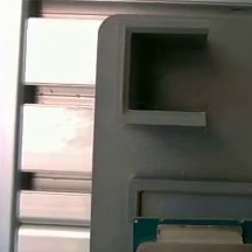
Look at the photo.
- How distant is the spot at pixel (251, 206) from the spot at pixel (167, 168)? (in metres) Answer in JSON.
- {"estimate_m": 0.040}
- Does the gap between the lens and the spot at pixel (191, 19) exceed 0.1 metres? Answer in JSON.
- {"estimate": true}
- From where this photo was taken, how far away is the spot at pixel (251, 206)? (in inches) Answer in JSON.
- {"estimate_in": 7.4}
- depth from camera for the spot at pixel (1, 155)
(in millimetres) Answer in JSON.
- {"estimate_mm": 221}
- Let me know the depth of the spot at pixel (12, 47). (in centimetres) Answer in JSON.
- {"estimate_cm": 21.9}
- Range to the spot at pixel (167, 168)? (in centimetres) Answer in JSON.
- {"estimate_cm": 20.5}
